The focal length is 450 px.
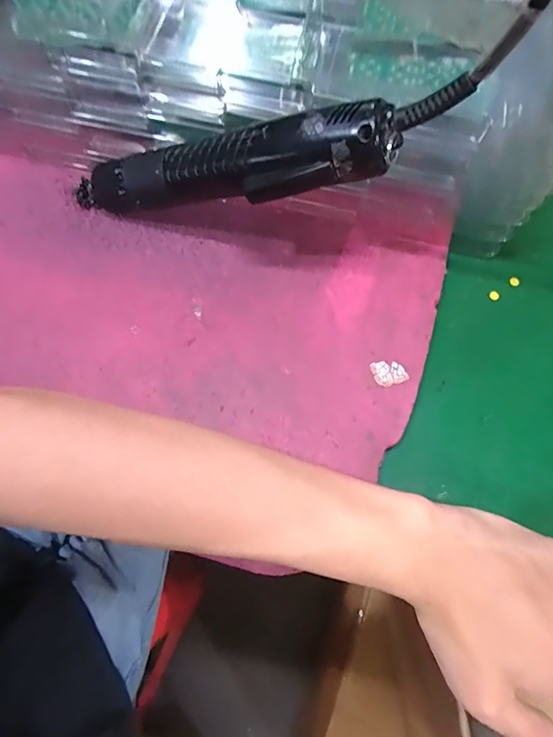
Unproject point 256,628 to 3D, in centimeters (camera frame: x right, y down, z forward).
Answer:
(-4.0, 51.8, 89.3)

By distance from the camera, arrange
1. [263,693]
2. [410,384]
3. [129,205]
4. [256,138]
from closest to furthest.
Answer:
1. [256,138]
2. [410,384]
3. [129,205]
4. [263,693]

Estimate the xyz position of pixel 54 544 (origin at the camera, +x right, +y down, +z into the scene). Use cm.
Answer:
(-22.2, 17.7, 44.9)

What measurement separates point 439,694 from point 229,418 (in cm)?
68.6

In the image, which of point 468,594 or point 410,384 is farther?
point 410,384

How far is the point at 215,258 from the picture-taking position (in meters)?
0.314

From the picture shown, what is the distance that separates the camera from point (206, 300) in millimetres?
302

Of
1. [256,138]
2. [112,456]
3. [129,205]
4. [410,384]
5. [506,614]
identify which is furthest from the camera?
[129,205]

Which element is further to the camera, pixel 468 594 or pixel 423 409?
pixel 423 409

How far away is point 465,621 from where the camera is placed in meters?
0.216

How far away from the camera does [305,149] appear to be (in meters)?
0.238

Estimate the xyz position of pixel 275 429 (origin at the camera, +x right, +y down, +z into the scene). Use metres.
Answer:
(-0.001, 0.037, 0.275)

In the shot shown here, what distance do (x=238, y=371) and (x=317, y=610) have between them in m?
0.773

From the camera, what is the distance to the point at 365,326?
0.982ft

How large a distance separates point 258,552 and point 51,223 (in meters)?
0.267

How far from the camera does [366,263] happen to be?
317 mm

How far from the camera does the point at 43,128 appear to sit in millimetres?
311

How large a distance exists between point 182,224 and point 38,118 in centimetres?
11.8

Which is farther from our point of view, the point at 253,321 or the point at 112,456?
the point at 253,321

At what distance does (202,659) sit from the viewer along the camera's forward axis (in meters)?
0.881

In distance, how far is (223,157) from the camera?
259 mm

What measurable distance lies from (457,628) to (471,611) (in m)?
0.011

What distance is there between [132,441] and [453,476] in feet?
0.644
